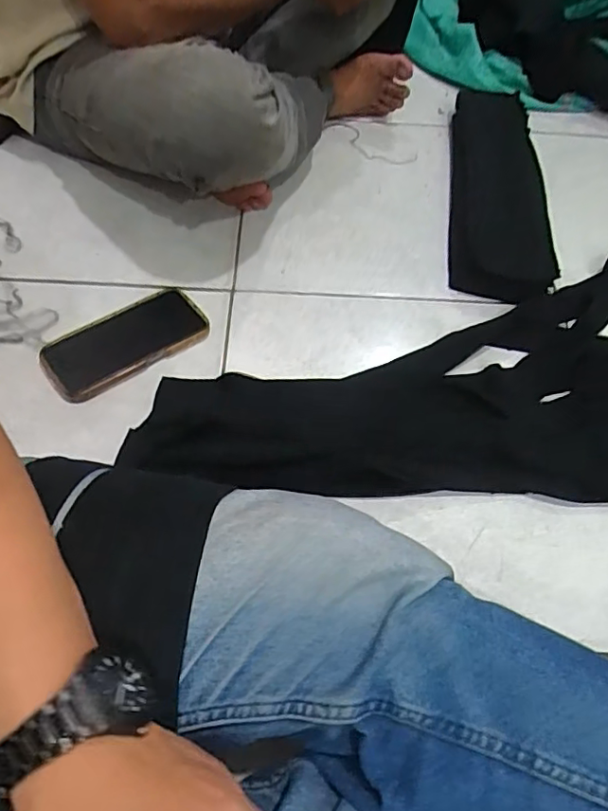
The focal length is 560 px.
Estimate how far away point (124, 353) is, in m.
0.59
